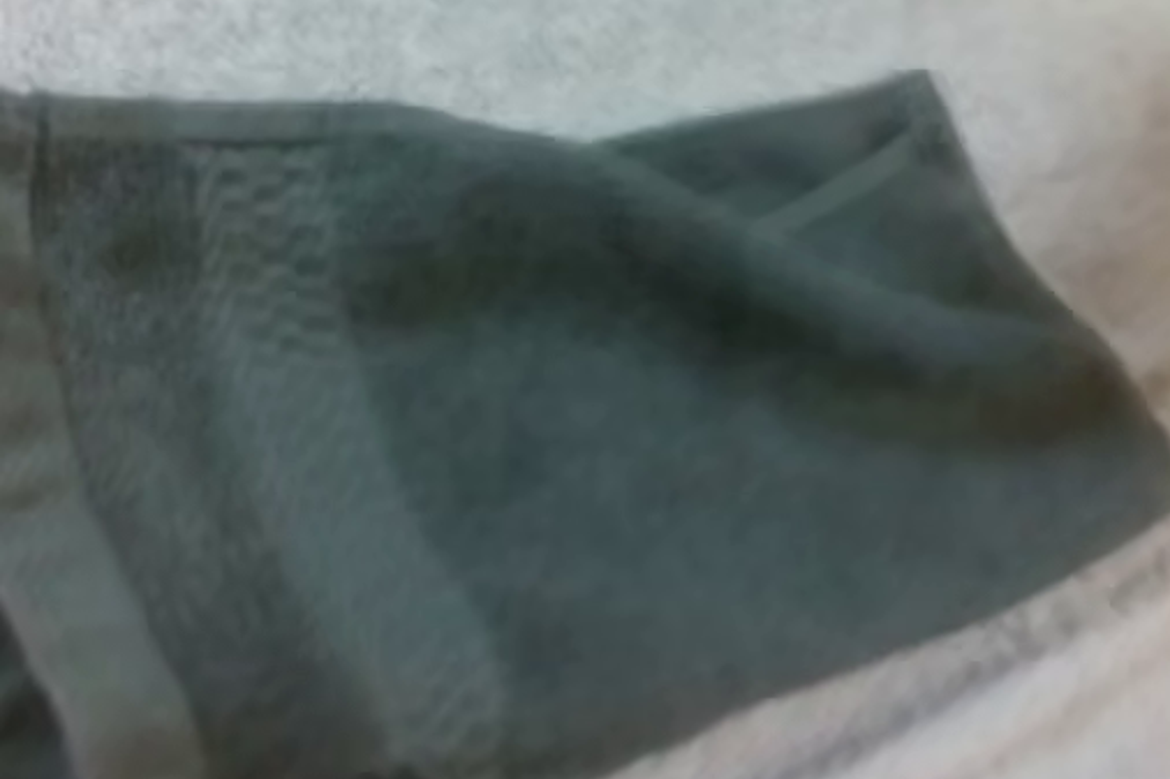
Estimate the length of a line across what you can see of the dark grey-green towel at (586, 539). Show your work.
Real size: about 14.8 cm
Edge pixels: (577, 147), (592, 778)
Apparent size = sqrt((592 - 577)^2 + (778 - 147)^2) = 631 px
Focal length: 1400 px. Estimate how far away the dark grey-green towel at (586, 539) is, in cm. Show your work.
Depth = focal length * real size / apparent size = 1400 * 14.8 / 631 = 32.8 cm
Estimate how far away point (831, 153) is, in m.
0.407
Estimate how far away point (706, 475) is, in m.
0.337
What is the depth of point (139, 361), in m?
0.280
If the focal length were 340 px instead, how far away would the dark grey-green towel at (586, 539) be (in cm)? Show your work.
Depth = focal length * real size / apparent size = 340 * 14.8 / 631 = 8.0 cm
